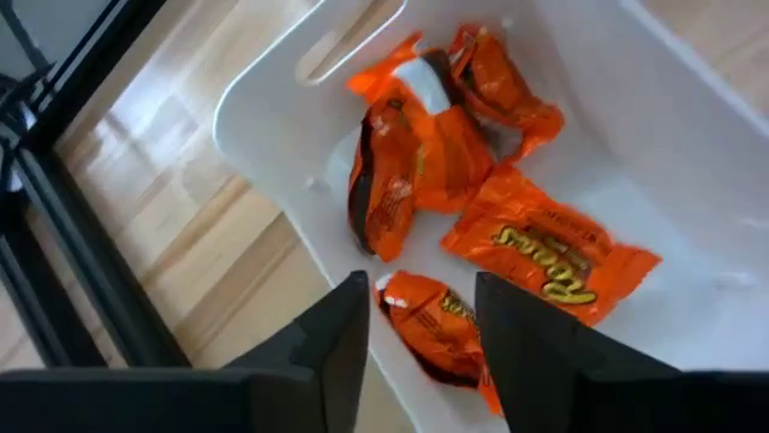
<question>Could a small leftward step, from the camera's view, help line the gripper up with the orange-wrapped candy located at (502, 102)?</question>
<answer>no</answer>
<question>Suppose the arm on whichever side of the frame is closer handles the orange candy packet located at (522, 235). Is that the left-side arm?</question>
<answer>no</answer>
